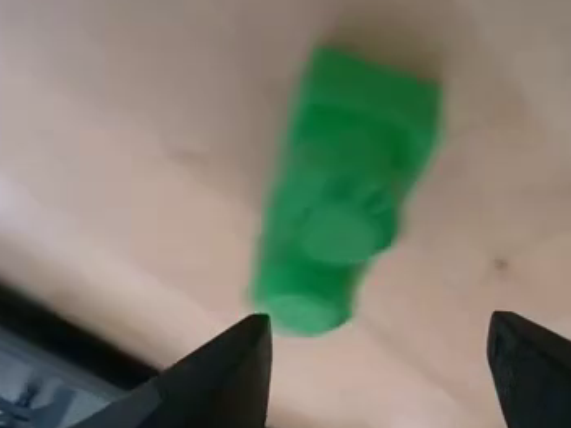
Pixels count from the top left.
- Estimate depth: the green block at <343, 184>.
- 98mm
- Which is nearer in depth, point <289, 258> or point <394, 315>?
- Point <289, 258>
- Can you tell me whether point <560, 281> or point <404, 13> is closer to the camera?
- Point <404, 13>
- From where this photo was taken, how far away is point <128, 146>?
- 152mm
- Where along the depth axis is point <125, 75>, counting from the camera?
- 134mm
